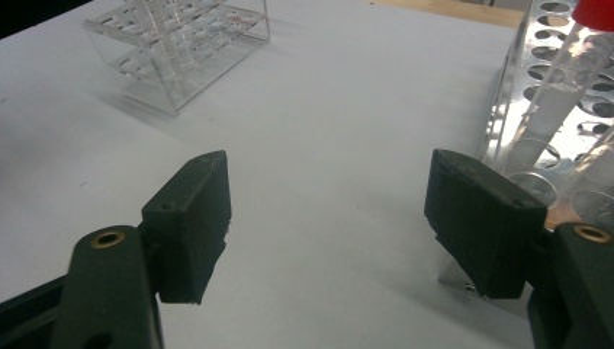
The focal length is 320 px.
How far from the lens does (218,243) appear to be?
8.6 centimetres

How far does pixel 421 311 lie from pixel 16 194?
0.302 m

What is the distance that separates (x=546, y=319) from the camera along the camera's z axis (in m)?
0.061

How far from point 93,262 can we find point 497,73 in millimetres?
353

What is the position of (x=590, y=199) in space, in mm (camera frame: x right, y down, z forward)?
(114, 10, 126)

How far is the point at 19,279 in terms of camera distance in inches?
7.73

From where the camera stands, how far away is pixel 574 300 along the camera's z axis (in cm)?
5.2

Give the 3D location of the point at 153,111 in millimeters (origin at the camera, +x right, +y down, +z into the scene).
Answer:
(-147, -60, 300)

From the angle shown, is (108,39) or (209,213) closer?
(209,213)

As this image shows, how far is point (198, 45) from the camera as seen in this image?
1.014 ft

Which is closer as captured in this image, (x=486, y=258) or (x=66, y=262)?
(x=486, y=258)

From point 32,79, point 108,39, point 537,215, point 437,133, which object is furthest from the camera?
point 32,79

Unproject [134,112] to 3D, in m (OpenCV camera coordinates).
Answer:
(-0.165, -0.059, 0.300)

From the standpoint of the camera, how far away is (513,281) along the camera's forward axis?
7.2 cm

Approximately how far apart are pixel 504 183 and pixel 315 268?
0.438 ft

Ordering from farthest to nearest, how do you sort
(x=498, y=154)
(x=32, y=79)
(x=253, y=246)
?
(x=32, y=79)
(x=253, y=246)
(x=498, y=154)

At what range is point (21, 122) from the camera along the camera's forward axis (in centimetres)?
30.0

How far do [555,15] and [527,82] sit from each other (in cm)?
9.3

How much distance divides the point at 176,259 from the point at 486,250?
7.1 cm

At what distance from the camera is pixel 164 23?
0.866 ft

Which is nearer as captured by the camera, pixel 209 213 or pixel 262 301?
pixel 209 213

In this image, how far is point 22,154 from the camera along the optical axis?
271mm

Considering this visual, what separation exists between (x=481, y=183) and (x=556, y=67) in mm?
94
